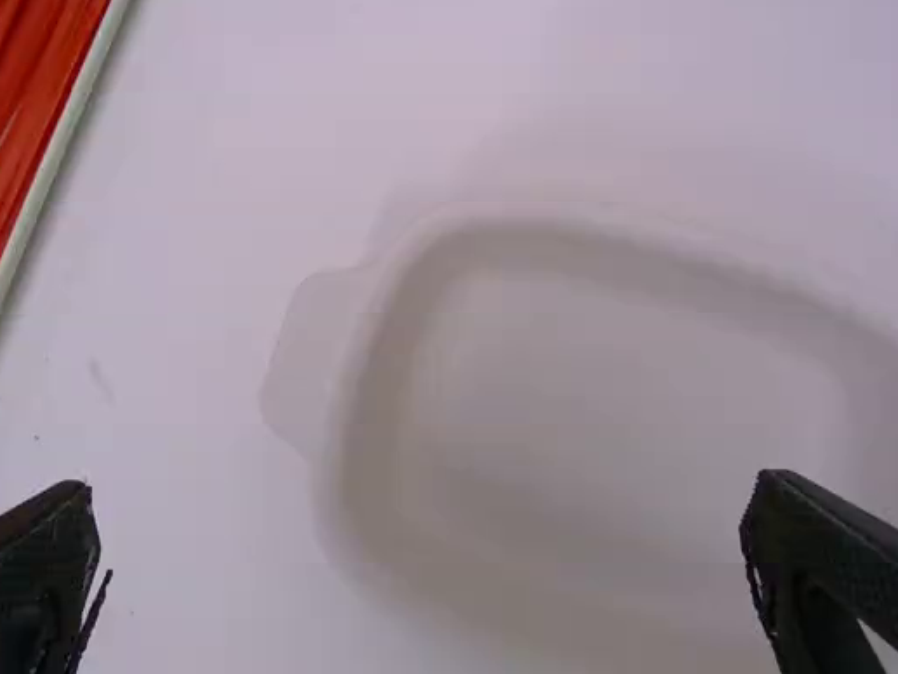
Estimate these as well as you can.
[request] Say the depth of the white dish at x=610, y=416.
[reply] 25 cm
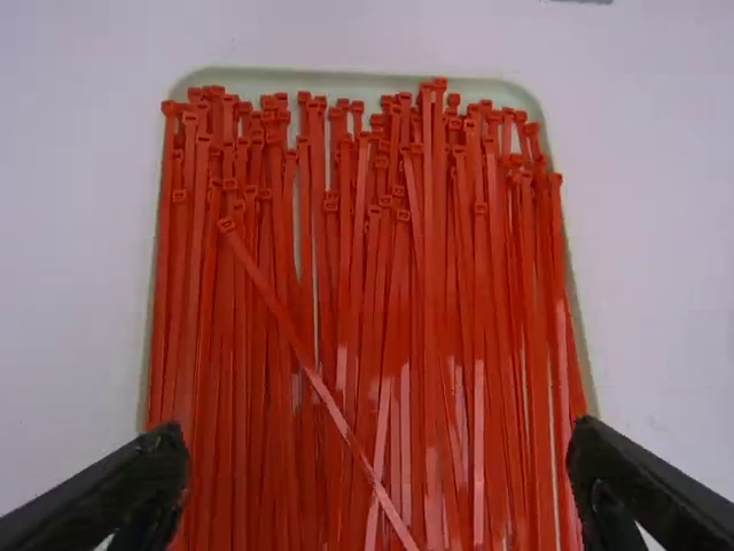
[request] Say the depth of the pale green tray at x=344, y=77.
[reply] 32 cm
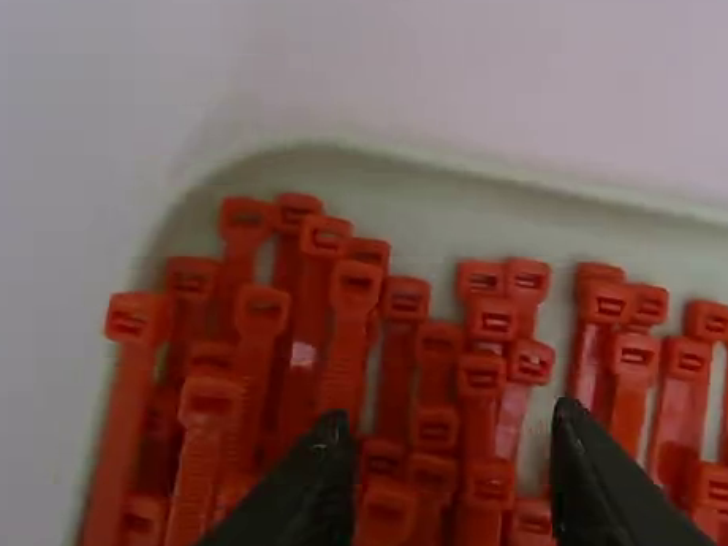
[request] Say the depth of the tray at x=407, y=166.
[reply] 13 cm
